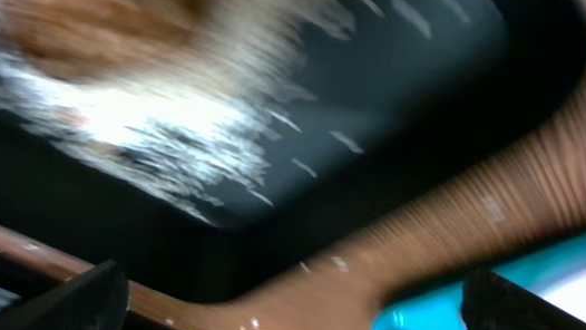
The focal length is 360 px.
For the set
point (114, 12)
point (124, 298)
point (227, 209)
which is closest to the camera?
point (124, 298)

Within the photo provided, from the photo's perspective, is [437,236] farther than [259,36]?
Yes

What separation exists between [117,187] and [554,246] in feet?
0.757

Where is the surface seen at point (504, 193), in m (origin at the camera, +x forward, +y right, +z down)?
(0.174, 0.102, 0.014)

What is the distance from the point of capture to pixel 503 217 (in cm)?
18.7

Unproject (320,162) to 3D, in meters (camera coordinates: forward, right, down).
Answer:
(0.164, 0.012, -0.001)

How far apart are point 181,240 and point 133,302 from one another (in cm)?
12.9

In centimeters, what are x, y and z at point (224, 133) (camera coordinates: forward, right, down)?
(15.4, -2.9, -1.4)

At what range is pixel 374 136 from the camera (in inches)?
5.94

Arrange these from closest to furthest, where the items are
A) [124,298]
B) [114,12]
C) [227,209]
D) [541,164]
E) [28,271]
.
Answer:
[124,298]
[114,12]
[541,164]
[227,209]
[28,271]

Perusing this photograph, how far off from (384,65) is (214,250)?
5.17 inches

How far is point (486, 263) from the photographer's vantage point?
0.218 metres

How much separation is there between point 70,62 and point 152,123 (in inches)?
1.44

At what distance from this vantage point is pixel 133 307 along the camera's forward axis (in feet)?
0.955

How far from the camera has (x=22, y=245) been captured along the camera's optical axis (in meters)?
0.235

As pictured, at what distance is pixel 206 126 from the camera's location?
152 mm

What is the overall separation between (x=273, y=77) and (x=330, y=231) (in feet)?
0.246

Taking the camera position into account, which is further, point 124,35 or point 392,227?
point 392,227

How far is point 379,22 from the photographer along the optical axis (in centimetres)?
11.7

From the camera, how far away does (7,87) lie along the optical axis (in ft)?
0.472

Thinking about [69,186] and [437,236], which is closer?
[69,186]

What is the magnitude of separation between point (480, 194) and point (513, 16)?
0.090 meters

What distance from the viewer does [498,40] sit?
0.119 meters
